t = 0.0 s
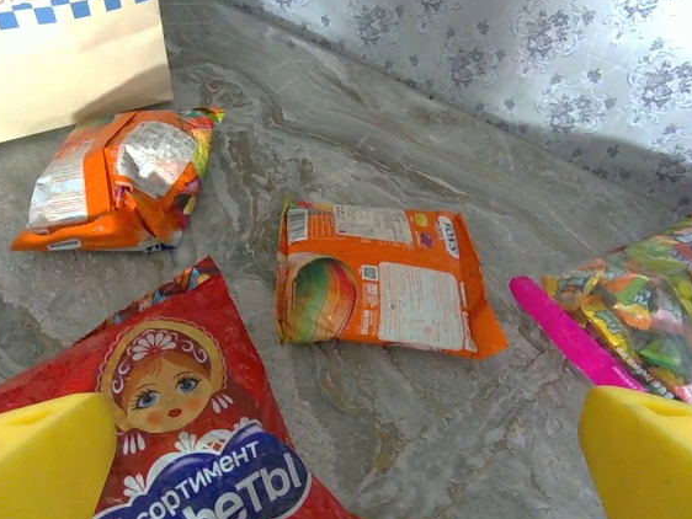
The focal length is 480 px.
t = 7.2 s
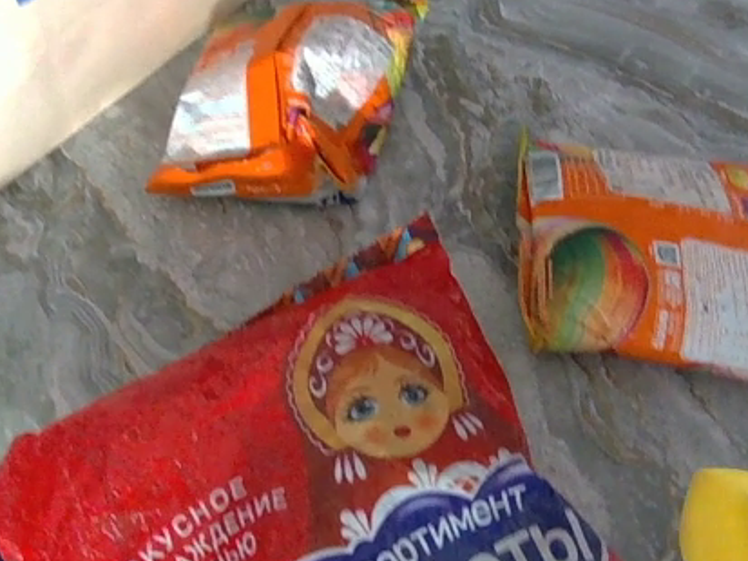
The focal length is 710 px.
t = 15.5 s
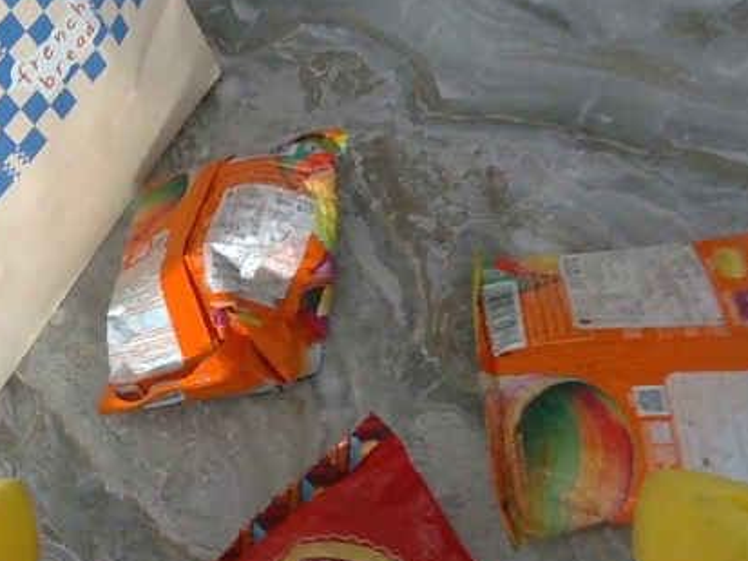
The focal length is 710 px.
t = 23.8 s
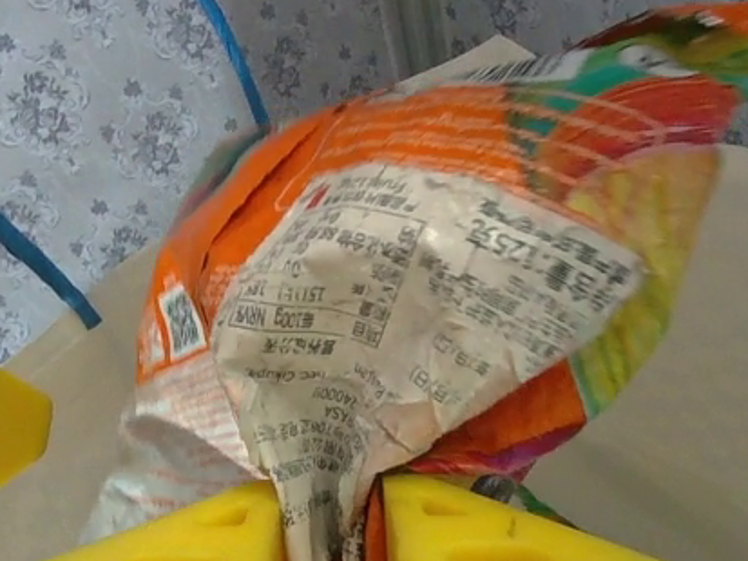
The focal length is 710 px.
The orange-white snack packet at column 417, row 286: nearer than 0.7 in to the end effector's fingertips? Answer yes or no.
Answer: no
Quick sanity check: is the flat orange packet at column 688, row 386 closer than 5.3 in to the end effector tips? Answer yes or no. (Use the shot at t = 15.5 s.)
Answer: no
